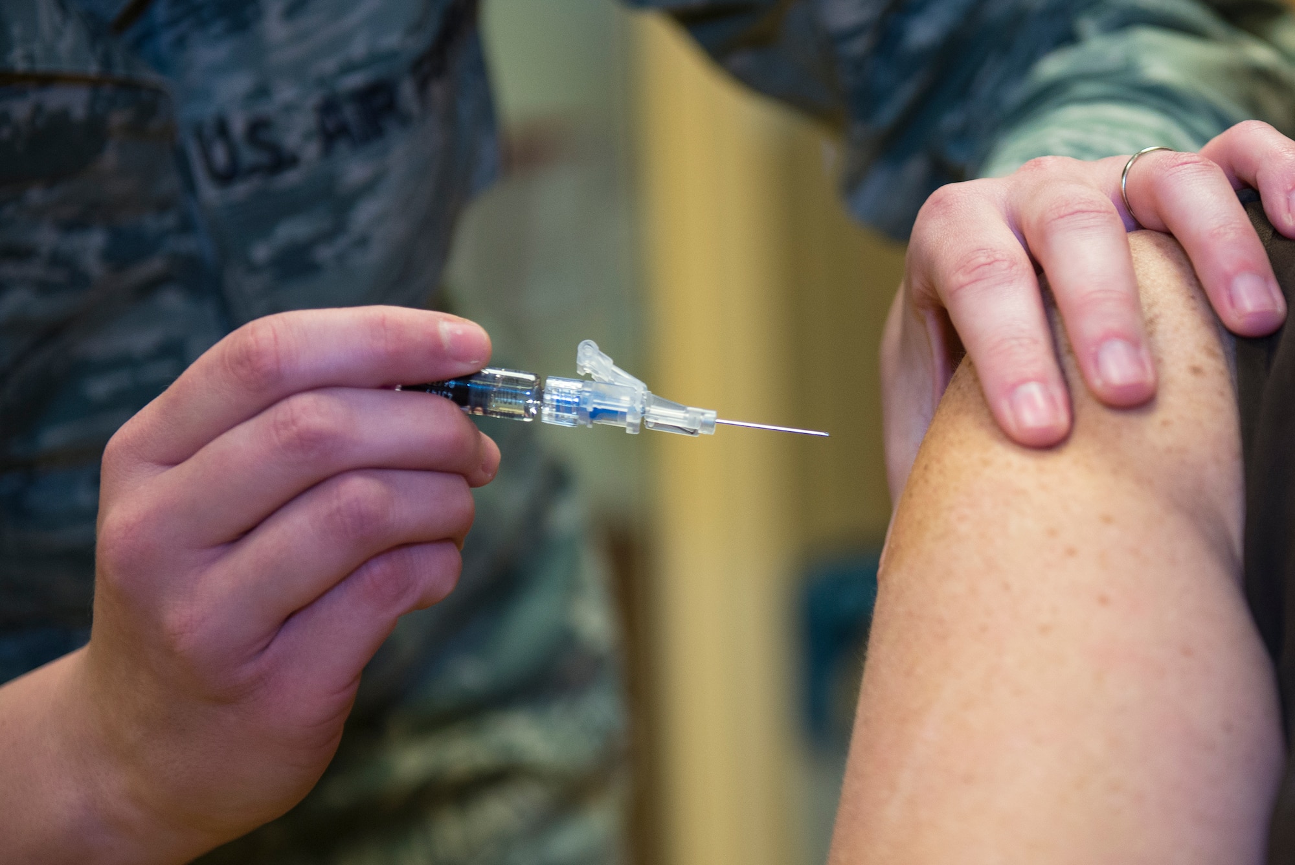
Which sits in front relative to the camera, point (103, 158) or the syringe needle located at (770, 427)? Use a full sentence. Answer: Of the syringe needle located at (770, 427) and point (103, 158), the one nearer the lens is the syringe needle located at (770, 427).
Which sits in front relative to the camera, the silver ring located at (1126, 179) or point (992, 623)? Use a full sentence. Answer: Of point (992, 623) and the silver ring located at (1126, 179), the one nearer the lens is point (992, 623).
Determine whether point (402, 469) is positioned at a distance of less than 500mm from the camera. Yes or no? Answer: Yes
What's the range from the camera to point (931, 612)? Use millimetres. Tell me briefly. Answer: Point (931, 612) lies at roughly 247mm from the camera.
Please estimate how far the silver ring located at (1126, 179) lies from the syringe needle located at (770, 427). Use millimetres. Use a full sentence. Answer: The real-world distance between the silver ring located at (1126, 179) and the syringe needle located at (770, 427) is approximately 93mm.
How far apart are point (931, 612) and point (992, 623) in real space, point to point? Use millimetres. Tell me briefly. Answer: The distance separating point (931, 612) and point (992, 623) is roughly 12mm.
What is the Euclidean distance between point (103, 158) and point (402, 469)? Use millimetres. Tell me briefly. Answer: The real-world distance between point (103, 158) and point (402, 469) is approximately 151mm.
